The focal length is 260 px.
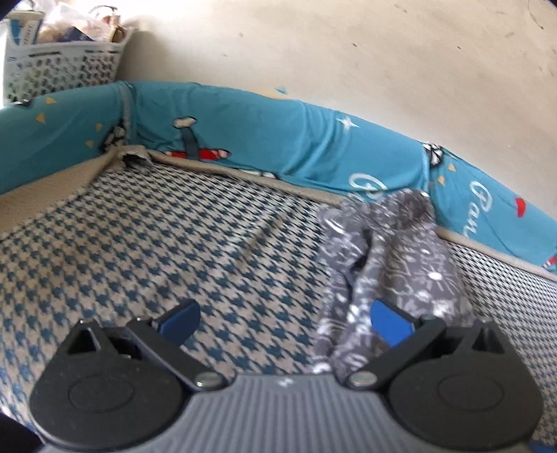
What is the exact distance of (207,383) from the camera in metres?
0.06

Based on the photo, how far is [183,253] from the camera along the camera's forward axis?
28.6 centimetres

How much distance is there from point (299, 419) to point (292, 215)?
37.4 cm

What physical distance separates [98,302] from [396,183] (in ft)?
1.71

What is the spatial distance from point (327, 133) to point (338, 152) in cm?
4.1

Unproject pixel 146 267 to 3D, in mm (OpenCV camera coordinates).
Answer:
(-139, 41, 249)

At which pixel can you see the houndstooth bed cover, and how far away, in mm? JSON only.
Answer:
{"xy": [181, 243], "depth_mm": 299}

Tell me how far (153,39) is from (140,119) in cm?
24.0

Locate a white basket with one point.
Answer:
(65, 68)

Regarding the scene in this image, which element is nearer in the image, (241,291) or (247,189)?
(241,291)

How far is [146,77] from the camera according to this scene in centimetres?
53.1

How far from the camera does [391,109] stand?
0.52 metres

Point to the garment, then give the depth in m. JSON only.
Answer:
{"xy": [395, 257], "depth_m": 0.298}

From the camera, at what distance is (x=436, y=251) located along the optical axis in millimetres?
281

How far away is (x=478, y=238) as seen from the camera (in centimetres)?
48.8

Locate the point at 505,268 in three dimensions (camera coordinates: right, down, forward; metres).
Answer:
(0.528, 0.088, 0.438)

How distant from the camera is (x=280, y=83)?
0.53 metres

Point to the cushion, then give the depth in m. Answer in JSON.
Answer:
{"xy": [280, 137], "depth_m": 0.488}

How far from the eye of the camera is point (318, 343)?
22.4 centimetres

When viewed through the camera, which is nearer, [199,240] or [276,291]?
[276,291]

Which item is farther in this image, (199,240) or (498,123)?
(498,123)
